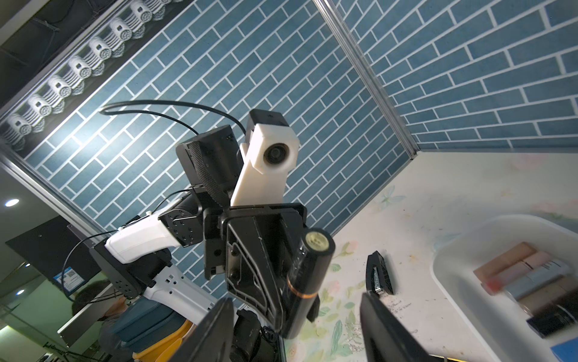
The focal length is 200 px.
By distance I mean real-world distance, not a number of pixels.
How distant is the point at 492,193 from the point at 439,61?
0.321m

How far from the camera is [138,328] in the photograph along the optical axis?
0.739 metres

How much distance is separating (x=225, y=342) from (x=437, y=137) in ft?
2.660

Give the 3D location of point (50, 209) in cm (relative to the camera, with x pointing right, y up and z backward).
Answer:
(-79.7, -6.6, -67.1)

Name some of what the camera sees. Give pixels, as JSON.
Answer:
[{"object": "lipstick", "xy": [307, 273]}]

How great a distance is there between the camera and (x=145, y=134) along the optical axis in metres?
0.646

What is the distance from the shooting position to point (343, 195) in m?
0.798

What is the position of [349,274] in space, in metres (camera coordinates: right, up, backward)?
(0.155, -0.216, -0.545)

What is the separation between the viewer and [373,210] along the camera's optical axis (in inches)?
26.92

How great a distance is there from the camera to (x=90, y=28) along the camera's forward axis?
55.3 centimetres

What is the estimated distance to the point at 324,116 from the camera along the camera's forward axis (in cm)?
73.4

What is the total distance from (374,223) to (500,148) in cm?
35.5

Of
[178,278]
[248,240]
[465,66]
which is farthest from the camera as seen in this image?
[465,66]

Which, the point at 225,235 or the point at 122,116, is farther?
the point at 122,116

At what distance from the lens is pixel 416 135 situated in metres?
0.753

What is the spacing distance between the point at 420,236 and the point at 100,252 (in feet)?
2.113

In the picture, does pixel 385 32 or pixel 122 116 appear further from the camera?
pixel 122 116

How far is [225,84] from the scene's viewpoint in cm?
66.1
